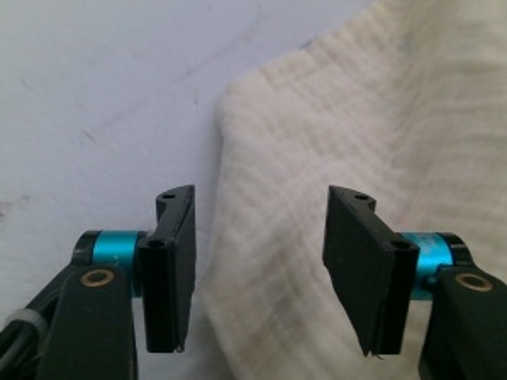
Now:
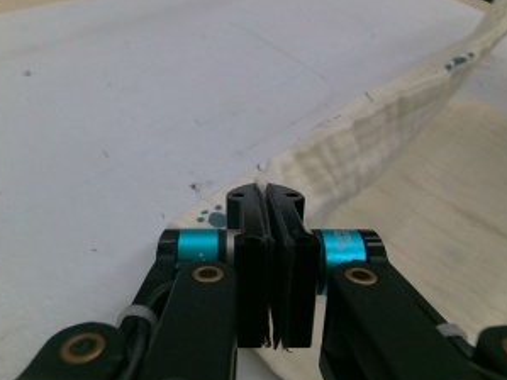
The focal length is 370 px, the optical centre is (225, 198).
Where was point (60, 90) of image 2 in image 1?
out of view
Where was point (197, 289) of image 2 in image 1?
on the gripper
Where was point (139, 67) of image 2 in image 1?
out of view
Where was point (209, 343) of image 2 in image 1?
on the gripper
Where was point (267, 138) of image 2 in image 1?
[143, 101]
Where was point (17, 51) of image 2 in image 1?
out of view
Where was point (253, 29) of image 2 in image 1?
out of view
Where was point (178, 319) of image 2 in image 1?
on the gripper
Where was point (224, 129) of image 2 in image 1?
[72, 91]
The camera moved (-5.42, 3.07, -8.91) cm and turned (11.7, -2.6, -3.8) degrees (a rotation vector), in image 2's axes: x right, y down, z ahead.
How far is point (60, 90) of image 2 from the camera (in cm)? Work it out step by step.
Same point in image 1: out of view, so can't triangulate
Depth by eye ≈ 25.5 cm
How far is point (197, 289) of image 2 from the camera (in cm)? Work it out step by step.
Same point in image 1: it moves with the camera, so can't triangulate
Depth by eye ≈ 6.8 cm
